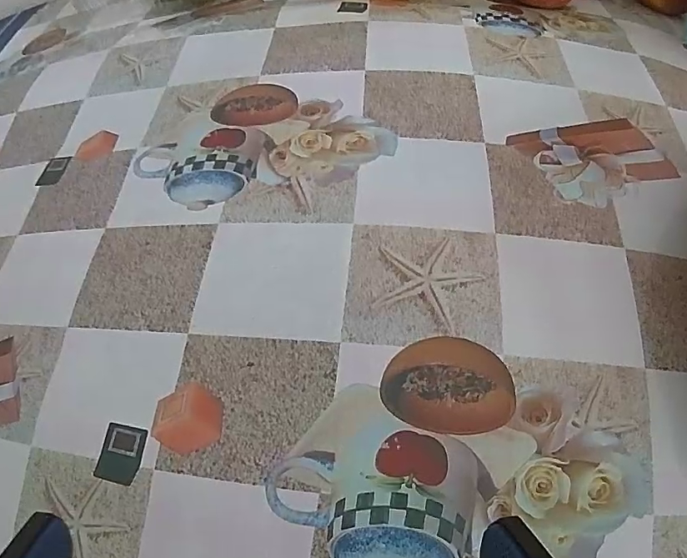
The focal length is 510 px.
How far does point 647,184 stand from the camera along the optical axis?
24.5cm

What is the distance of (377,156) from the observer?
0.264 meters

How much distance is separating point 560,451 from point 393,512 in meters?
0.069

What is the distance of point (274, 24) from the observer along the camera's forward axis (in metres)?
0.348

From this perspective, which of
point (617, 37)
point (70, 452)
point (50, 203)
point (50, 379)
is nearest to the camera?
point (70, 452)

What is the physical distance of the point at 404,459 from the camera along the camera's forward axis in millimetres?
179

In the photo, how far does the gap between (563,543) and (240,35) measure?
366 mm

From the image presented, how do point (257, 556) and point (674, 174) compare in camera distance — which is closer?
point (257, 556)

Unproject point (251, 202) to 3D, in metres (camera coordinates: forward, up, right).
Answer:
(0.255, 0.039, -0.045)

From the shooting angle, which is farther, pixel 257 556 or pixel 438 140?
pixel 438 140

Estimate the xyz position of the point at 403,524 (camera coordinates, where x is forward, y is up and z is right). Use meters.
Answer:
(0.166, -0.085, 0.023)

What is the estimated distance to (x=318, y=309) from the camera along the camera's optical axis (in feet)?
0.713

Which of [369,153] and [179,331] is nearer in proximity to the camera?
[179,331]

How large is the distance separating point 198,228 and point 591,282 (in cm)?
18.9

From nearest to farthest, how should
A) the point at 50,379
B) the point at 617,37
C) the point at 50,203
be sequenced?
the point at 50,379 → the point at 50,203 → the point at 617,37

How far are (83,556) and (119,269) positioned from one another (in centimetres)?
13.9

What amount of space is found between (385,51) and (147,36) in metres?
0.195

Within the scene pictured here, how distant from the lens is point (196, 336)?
8.46 inches

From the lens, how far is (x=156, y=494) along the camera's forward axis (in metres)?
0.177

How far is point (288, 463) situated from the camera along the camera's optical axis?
7.14 inches

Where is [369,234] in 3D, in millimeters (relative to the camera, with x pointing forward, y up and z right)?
(237, 20, 12)

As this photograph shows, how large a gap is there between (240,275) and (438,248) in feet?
0.298

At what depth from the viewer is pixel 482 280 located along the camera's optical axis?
22.0 centimetres
